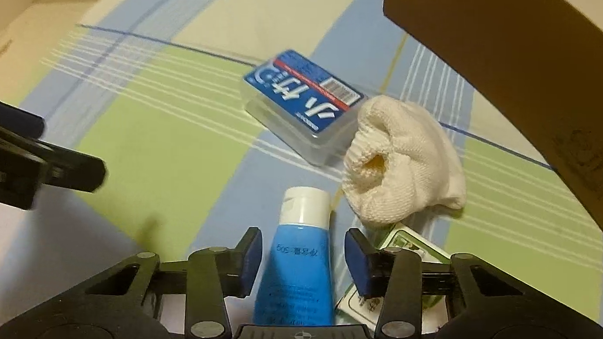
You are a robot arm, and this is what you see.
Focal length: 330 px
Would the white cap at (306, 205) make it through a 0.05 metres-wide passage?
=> Yep
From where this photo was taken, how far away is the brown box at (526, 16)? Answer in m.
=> Approximately 0.170 metres
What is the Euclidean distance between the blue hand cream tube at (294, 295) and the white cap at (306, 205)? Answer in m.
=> Approximately 0.049 metres
